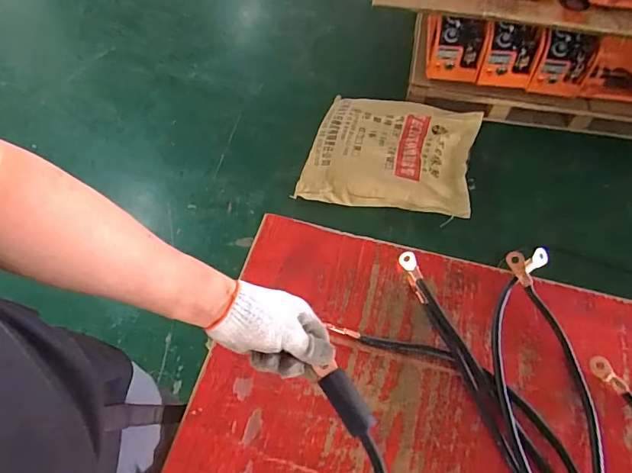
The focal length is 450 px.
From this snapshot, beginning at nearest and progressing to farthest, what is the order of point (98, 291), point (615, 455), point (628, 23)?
point (98, 291)
point (615, 455)
point (628, 23)

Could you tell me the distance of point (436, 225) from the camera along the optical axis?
160.7 cm

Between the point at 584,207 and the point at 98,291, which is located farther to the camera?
the point at 584,207

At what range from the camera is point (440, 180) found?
157.3cm

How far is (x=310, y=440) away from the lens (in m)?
0.61

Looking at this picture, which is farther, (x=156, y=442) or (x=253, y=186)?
(x=253, y=186)

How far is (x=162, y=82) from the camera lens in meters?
2.02

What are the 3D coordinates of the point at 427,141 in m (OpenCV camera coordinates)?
(0.402, -0.344, 1.637)

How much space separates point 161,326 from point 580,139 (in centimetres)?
172.6

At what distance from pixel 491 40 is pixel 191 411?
163.3 centimetres

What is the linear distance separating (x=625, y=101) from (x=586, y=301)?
141.5 centimetres

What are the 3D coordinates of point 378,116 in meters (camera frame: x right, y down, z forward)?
(0.238, -0.455, 1.714)

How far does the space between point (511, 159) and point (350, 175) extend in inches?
26.42

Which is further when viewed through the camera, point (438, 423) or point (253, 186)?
point (253, 186)

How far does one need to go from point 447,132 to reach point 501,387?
1.21 m

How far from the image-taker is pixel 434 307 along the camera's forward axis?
0.70 meters

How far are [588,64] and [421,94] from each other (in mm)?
599

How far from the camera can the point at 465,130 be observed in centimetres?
168.3

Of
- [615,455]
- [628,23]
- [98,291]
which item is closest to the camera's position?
[98,291]

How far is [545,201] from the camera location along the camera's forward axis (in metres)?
1.64

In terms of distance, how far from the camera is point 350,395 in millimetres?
481

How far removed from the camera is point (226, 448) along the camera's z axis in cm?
60.8

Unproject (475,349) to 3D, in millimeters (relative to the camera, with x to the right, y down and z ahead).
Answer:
(237, 168, 675)
